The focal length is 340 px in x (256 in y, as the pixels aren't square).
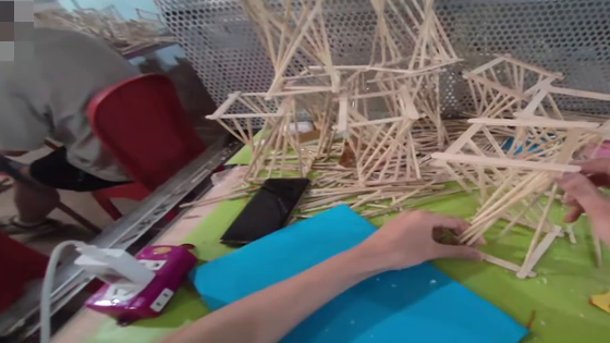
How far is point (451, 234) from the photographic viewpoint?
0.36 meters

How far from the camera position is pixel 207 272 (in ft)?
1.36

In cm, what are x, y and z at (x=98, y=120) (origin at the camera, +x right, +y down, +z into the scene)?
(-59.6, -19.1, 129.5)

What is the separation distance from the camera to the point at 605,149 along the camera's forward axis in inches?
18.43

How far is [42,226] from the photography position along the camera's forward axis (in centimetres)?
201.9

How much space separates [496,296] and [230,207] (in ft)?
1.30

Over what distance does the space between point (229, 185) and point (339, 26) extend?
15.46 inches

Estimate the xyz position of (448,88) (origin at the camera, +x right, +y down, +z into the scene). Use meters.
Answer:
(0.276, -0.215, 0.644)

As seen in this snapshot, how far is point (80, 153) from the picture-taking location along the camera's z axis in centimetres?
140.3

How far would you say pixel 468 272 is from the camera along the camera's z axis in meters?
0.32

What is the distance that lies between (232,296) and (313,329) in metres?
0.10

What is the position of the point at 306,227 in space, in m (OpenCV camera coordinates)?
(0.003, 0.094, 0.435)

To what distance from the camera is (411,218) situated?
331mm

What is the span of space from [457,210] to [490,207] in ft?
0.31

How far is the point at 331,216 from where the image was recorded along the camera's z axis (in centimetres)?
44.6

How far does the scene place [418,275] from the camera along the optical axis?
13.17 inches
